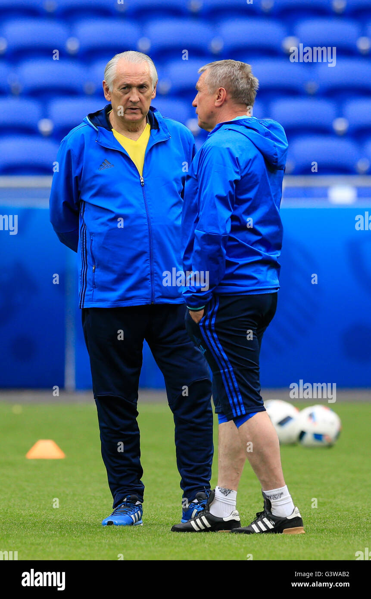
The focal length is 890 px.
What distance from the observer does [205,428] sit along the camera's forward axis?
367 centimetres

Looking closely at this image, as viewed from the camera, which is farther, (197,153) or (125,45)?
(125,45)

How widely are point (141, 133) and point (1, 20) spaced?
9734 mm

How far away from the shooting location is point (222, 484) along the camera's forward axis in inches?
132

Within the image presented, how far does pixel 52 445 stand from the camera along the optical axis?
19.1 ft

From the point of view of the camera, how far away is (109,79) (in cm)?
364

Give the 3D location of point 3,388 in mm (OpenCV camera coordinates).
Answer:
(-1805, 883, 8789)

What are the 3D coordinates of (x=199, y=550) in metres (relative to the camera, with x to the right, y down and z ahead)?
(0.05, 0.82, 2.90)

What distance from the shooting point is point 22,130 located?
11.0m

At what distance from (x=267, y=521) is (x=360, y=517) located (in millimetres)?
677

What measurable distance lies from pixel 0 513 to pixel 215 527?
105 cm

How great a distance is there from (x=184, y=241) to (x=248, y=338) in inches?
17.3

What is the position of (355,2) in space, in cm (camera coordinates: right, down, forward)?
(263, -458, 1366)

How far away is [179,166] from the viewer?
12.4 feet

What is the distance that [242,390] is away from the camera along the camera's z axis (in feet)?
10.5

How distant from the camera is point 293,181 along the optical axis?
29.9 feet

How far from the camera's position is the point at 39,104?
37.2 ft

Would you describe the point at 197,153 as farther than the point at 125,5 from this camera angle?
No

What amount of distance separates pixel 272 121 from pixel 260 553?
5.29ft

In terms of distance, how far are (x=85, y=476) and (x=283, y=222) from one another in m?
4.62
